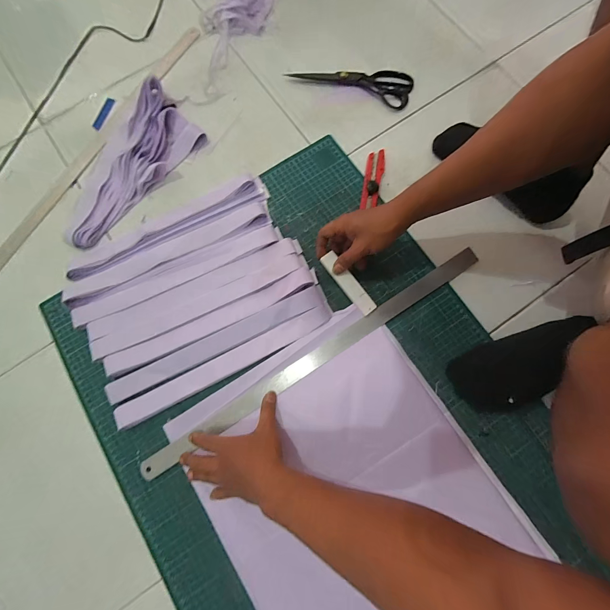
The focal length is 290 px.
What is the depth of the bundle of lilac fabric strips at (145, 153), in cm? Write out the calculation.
Endpoints: (67, 241), (195, 124)
Physical span ~ 31.0 cm
Span in the image = sqrt((195 - 67)**2 + (241 - 124)**2) = 173 px
Distance = focal length * physical span / span in the image = 290 * 31.0 / 173 = 52.0 cm
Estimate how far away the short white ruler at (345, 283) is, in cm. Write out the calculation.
Endpoints: (325, 255), (371, 312)
Physical span ~ 11.9 cm
Span in the image = sqrt((371 - 325)**2 + (312 - 255)**2) = 73 px
Distance = focal length * physical span / span in the image = 290 * 11.9 / 73 = 47.3 cm
